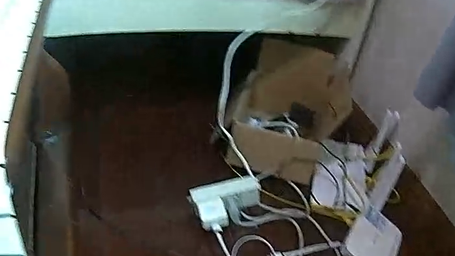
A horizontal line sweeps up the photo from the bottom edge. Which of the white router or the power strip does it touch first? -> The white router
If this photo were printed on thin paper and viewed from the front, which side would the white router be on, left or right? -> Right
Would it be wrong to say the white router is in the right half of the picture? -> No
